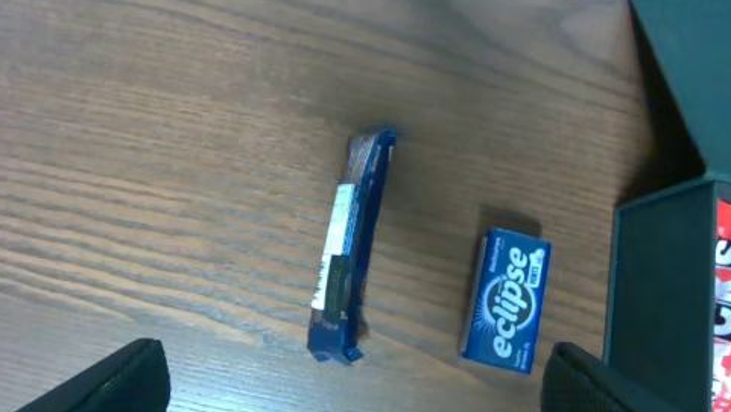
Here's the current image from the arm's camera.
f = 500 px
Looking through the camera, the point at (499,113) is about 33.2 cm away.
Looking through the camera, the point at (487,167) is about 32.3 cm away.
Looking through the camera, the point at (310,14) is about 33.3 cm away.
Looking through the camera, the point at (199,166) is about 30.6 cm away.
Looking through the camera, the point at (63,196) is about 29.4 cm away.
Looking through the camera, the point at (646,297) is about 28.2 cm away.
